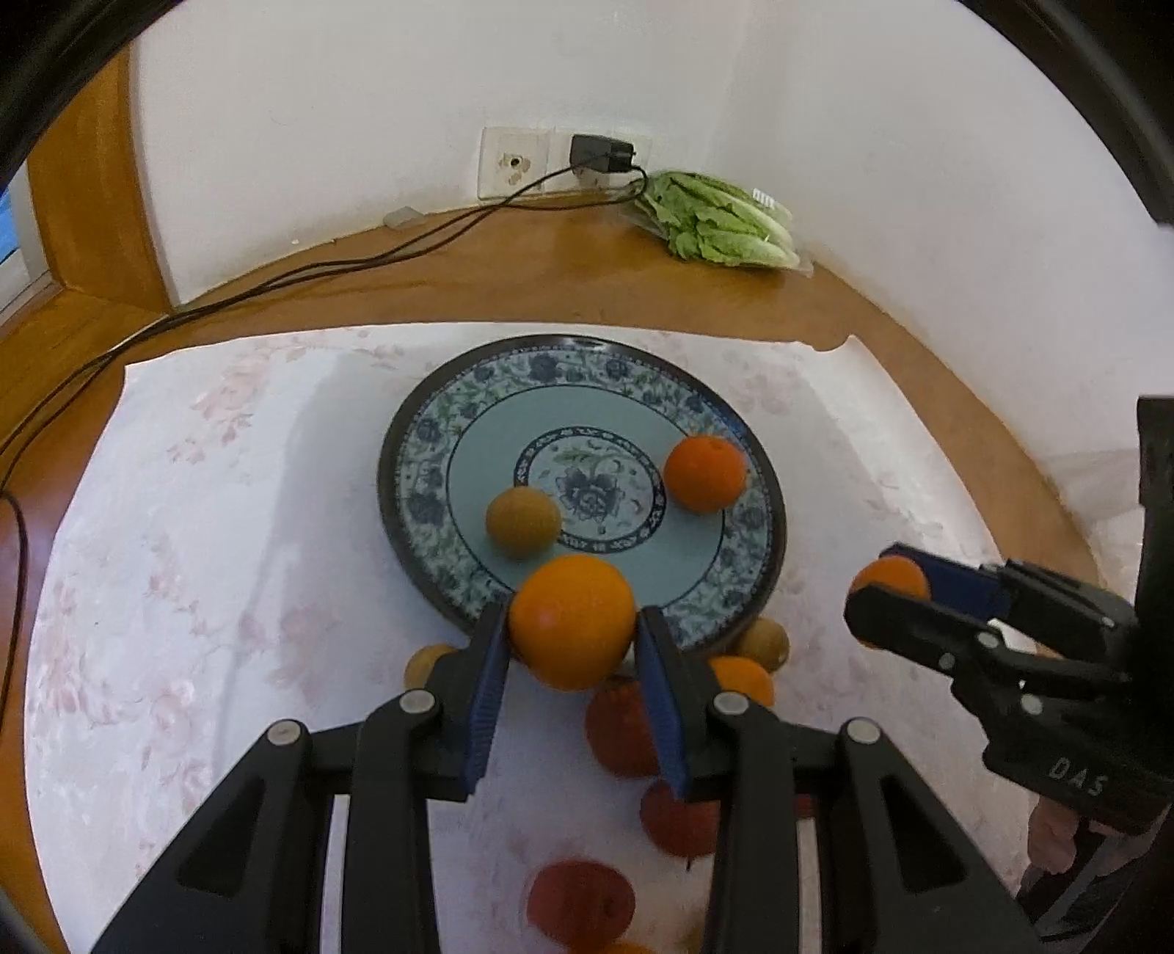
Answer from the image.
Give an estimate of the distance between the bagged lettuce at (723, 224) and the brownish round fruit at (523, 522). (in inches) My estimate is 16.4 inches.
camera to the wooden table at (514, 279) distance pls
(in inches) 12.5 inches or so.
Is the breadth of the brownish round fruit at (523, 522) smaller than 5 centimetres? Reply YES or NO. YES
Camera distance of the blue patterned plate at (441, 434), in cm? Depth: 19.2 centimetres.
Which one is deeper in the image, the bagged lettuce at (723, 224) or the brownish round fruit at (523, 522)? The bagged lettuce, it's more distant.
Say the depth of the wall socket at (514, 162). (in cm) 39.1 centimetres.
